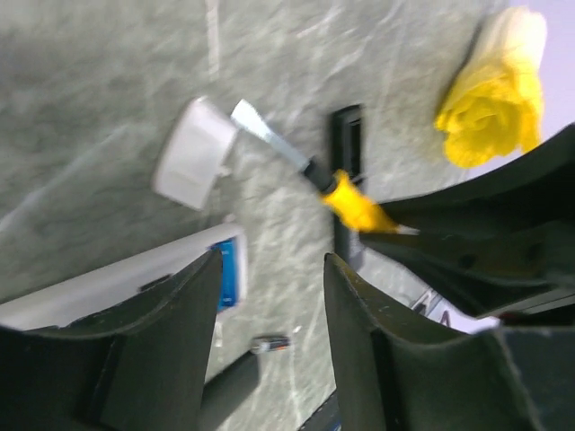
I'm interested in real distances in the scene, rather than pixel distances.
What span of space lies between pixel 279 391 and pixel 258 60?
26.6cm

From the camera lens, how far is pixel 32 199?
0.417 ft

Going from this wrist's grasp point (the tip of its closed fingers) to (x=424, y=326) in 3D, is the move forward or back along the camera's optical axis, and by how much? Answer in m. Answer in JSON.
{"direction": "back", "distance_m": 0.075}

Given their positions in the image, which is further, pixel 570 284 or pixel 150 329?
pixel 570 284

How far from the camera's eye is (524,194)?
143 millimetres

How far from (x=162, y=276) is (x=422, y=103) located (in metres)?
0.343

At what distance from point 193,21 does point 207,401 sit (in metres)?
0.217

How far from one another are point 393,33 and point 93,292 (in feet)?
0.981

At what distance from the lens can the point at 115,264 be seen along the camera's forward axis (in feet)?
0.518

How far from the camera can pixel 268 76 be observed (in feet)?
0.659

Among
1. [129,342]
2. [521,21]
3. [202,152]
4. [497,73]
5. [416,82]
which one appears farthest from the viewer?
[521,21]

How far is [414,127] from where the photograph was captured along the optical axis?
389mm

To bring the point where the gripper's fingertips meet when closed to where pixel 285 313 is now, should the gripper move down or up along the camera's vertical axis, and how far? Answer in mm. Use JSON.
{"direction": "down", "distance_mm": 59}

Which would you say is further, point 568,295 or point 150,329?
point 568,295

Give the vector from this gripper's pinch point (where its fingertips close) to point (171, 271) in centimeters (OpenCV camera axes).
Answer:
(-4.9, 0.8, 1.9)

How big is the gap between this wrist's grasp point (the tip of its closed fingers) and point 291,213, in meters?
0.105

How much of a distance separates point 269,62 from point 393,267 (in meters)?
0.335

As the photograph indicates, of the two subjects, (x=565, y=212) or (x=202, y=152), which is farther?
(x=202, y=152)

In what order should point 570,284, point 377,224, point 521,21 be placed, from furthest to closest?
point 521,21 → point 377,224 → point 570,284

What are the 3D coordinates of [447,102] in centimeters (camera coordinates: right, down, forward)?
(19.5, -13.9, 42.2)

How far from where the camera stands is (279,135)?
22.1cm

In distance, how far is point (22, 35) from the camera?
11.3 centimetres

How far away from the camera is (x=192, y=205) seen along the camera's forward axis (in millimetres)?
181

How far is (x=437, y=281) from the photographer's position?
0.193m

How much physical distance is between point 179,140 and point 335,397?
1.205 feet

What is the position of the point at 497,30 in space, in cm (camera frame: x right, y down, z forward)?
(26.8, -23.9, 44.2)

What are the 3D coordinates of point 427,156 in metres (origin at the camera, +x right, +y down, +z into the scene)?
(0.179, -0.078, 0.446)
